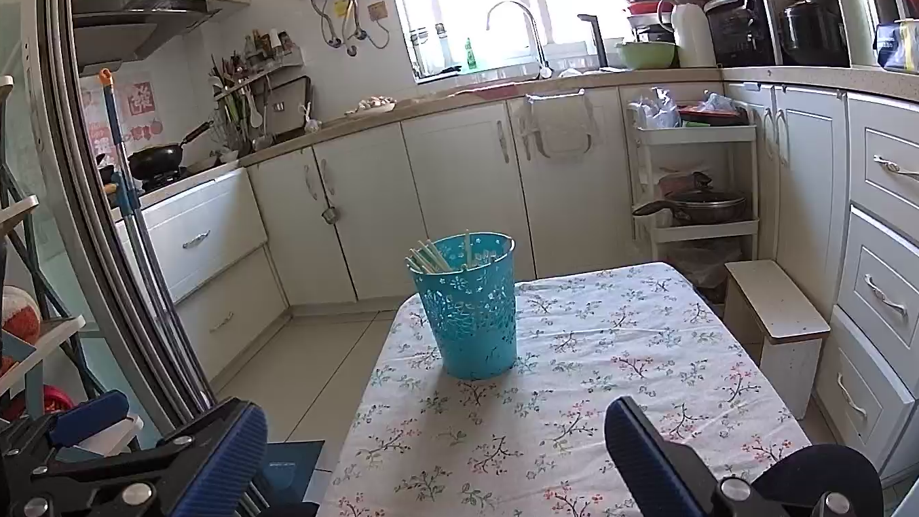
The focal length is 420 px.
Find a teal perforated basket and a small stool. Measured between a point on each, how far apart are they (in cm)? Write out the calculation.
Teal perforated basket: pixel (472, 304), depth ~ 47.1 cm
Small stool: pixel (762, 295), depth ~ 76.6 cm
Offset in the image plane ~ 73.0 cm
Depth offset = 76.6 - 47.1 = 29.5 cm
Distance = sqrt(offset in the image plane**2 + depth offset**2) = sqrt(73.0**2 + 29.5**2) = 78.7 cm
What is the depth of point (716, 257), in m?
1.077
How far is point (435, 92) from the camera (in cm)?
177.5
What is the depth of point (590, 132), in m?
1.101
